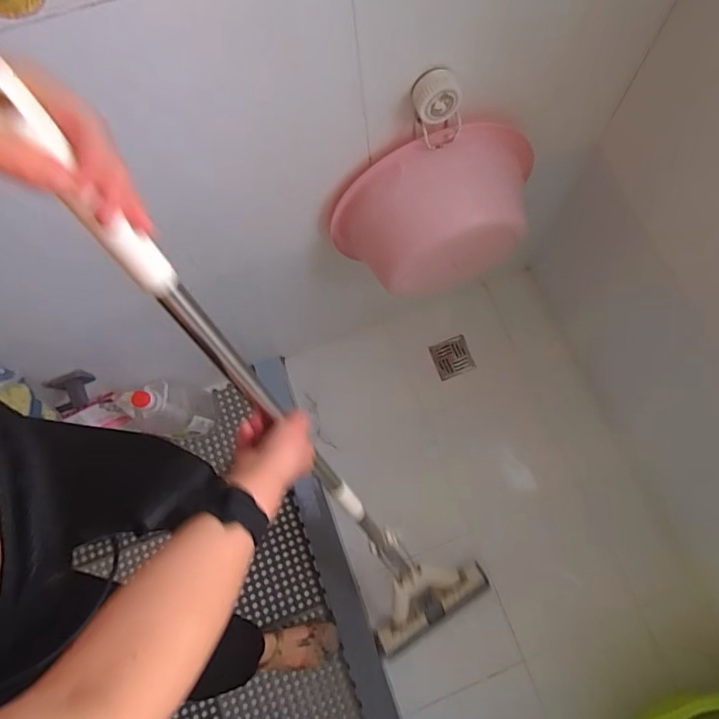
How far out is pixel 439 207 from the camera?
66.2 centimetres

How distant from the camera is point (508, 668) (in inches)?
42.34

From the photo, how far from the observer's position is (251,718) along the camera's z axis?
1114 mm

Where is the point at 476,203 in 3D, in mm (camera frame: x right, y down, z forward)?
(169, -220, 656)

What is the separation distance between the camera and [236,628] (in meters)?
0.983

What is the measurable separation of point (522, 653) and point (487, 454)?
1.570 feet

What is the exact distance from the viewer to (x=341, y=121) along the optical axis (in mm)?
658

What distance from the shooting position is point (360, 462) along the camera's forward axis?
130.5cm

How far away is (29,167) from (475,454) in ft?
3.845

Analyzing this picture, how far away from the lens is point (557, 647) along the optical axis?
3.542 ft

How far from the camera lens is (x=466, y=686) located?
1070mm

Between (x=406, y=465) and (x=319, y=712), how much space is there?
1.975ft

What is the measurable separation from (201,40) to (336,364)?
0.871 m

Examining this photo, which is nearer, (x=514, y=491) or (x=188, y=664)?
(x=188, y=664)

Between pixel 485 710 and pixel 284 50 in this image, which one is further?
pixel 485 710

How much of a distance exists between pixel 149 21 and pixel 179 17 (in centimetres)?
3.4

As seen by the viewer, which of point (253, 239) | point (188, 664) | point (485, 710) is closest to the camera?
point (188, 664)

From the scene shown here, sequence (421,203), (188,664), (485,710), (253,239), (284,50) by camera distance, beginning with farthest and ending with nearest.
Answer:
(485,710), (253,239), (421,203), (284,50), (188,664)

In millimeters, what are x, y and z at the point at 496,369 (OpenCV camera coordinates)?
(387, 29, 1285)

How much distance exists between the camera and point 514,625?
111.7cm

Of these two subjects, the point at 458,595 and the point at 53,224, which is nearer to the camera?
the point at 53,224

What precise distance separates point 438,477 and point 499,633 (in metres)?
0.400

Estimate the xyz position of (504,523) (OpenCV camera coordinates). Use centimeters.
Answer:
(39.1, 43.4, 121.1)
